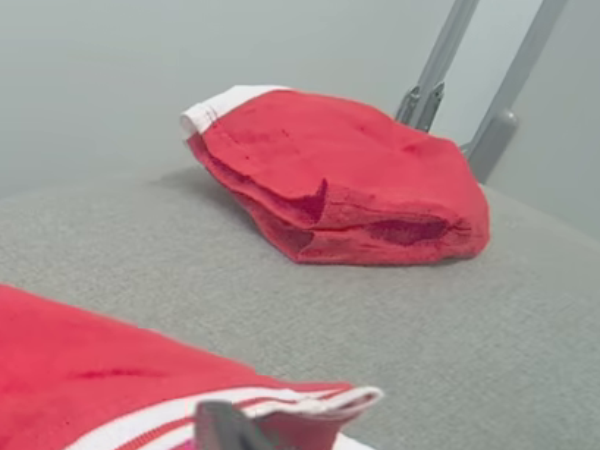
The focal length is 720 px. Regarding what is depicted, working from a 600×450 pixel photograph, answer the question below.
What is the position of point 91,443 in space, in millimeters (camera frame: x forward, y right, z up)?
(161, -46, -51)

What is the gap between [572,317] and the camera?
48.2cm

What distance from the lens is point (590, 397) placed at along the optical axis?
0.415 meters

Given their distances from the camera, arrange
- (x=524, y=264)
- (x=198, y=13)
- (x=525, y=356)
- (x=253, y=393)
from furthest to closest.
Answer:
(x=198, y=13), (x=524, y=264), (x=525, y=356), (x=253, y=393)

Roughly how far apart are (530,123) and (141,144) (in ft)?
2.123

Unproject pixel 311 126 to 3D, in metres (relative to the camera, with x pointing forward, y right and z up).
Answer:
(0.507, 0.005, 0.062)

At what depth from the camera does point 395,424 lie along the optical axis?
0.336 m

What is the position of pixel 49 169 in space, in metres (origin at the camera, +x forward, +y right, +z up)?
(0.804, -0.277, 0.067)

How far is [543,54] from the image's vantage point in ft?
4.144

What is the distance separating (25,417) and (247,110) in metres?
0.359

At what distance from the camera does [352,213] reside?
1.437ft

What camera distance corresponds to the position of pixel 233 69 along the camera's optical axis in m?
0.975

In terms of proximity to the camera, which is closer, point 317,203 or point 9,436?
point 9,436

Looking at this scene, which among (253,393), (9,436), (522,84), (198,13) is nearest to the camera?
(9,436)

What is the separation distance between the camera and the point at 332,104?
541 millimetres

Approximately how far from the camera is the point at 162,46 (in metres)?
0.851

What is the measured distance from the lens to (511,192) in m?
1.316

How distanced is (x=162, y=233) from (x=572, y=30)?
0.964 m

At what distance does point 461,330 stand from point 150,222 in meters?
0.181

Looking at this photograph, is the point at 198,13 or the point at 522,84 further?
the point at 522,84

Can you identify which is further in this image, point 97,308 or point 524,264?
point 524,264

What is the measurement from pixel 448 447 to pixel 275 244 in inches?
6.31

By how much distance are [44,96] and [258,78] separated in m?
0.351
